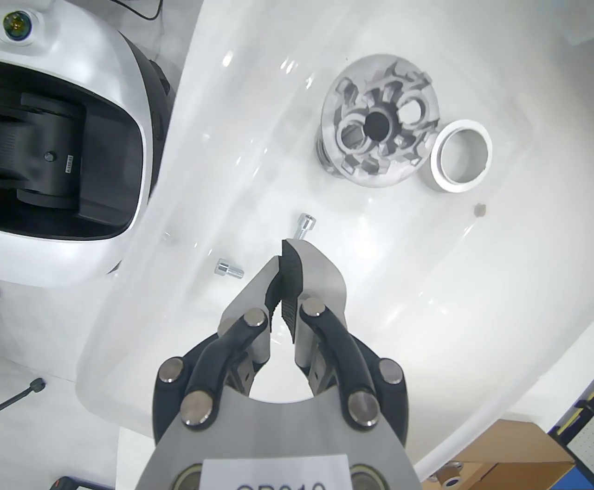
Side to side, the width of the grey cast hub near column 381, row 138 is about 2.1 inches.
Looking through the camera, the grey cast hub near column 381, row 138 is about 3.9 inches away.
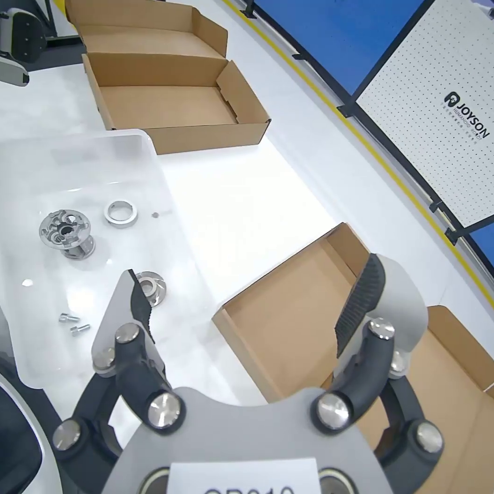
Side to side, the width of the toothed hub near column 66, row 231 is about 2.7 inches.
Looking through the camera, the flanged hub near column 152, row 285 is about 13.0 inches away.
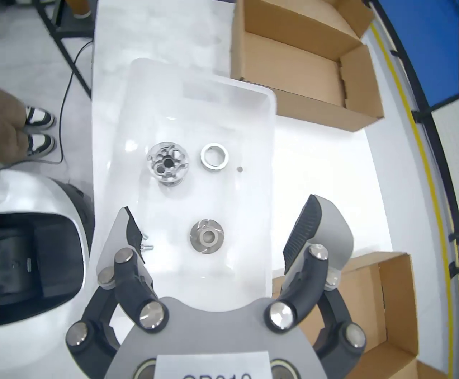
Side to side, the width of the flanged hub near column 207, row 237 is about 2.1 inches.
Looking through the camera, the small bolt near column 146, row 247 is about 10.0 inches away.
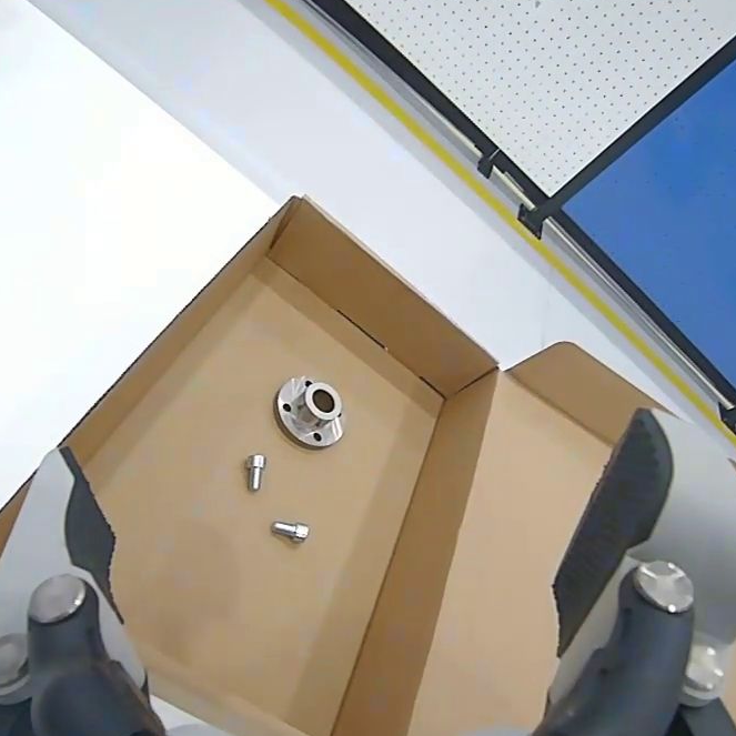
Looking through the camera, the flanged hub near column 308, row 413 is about 13.9 inches away.
